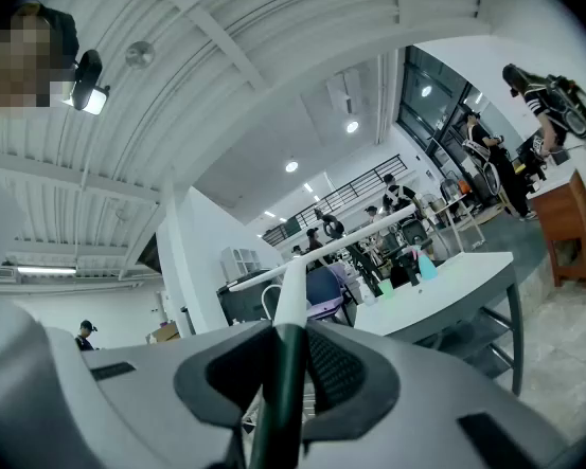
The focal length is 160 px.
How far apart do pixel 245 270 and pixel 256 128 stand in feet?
12.40

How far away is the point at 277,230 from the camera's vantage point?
6.92m

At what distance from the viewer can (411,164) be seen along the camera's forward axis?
4.91 m

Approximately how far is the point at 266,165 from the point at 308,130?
5.951 ft

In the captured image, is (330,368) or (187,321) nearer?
(330,368)

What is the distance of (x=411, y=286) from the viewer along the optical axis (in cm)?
70.2

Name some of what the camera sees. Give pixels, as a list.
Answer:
- green grip (276, 396)
- white bar (347, 242)

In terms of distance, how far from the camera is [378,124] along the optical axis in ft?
15.67

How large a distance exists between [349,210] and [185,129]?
18.669 feet

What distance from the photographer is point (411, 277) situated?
697 millimetres

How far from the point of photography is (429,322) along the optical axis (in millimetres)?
379

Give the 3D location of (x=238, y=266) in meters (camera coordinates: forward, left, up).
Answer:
(2.777, 0.983, -0.572)

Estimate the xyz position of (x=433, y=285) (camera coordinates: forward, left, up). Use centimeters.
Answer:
(57.0, -64.7, -22.3)

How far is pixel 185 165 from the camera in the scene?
1.53 metres

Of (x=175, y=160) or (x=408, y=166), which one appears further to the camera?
(x=408, y=166)

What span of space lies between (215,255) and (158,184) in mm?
1554

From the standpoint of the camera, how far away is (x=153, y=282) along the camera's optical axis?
11.504ft

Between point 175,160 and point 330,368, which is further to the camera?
point 175,160
